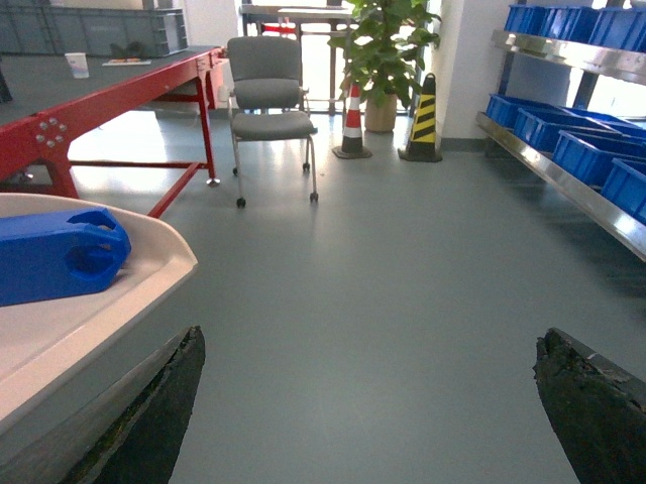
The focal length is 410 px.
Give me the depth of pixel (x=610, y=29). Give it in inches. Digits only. 72.8
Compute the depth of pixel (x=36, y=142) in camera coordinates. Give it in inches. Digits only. 44.0
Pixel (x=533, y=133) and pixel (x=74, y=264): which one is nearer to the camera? pixel (x=74, y=264)
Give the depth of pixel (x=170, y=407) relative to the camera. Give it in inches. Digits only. 3.2
